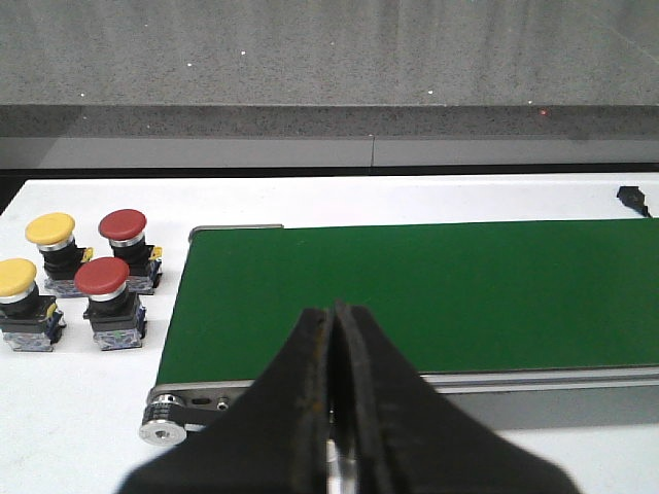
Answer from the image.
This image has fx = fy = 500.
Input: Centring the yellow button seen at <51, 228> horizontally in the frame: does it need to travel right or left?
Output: right
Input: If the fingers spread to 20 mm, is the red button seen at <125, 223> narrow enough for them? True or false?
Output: false
